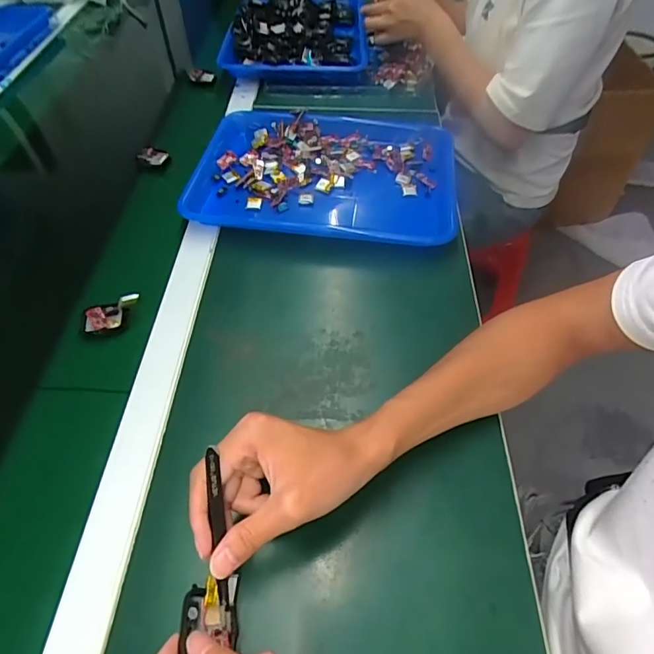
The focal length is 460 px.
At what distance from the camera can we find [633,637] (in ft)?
1.066

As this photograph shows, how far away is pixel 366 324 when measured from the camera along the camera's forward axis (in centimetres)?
48.5

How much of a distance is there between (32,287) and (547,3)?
858 millimetres

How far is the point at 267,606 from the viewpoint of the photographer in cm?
33.2

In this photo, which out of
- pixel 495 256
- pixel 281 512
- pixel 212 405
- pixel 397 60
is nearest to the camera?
pixel 281 512

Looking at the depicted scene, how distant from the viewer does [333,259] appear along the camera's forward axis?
1.886 ft

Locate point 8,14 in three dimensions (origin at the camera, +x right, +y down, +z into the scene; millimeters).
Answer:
(-643, -631, 934)

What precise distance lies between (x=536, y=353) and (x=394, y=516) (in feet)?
0.593

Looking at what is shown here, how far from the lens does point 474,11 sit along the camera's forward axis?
79.4cm

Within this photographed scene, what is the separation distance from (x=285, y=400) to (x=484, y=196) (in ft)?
2.120

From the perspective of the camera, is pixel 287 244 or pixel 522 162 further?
pixel 522 162

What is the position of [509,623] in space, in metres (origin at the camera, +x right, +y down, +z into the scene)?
(0.127, 0.207, 0.323)

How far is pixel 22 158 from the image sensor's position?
2.164 m

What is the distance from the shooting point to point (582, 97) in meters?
0.771

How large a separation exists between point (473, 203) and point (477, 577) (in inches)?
27.47

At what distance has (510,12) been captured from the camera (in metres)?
0.686

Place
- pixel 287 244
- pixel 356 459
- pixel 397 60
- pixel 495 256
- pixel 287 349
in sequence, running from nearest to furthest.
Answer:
pixel 356 459 → pixel 287 349 → pixel 287 244 → pixel 397 60 → pixel 495 256

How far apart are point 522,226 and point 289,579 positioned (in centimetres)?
83.1

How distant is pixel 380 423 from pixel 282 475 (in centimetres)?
8.4

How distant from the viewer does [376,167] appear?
2.082 ft

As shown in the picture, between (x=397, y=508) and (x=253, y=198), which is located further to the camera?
(x=253, y=198)

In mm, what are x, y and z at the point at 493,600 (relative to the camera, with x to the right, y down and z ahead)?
(119, 195, 331)
